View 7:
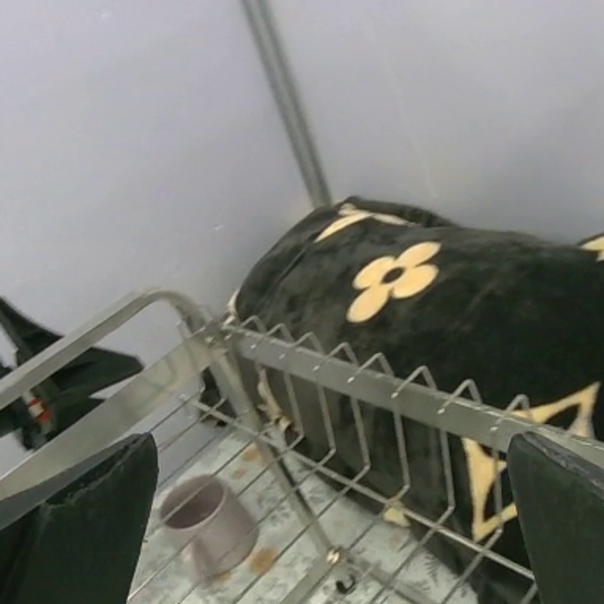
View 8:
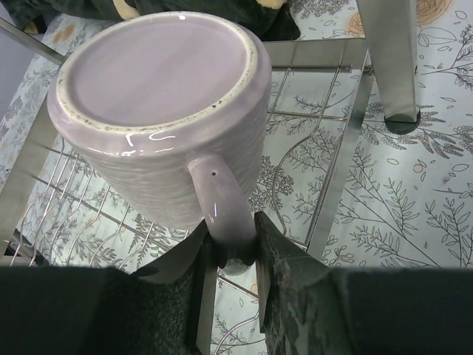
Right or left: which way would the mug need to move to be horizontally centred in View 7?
right
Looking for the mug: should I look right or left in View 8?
left
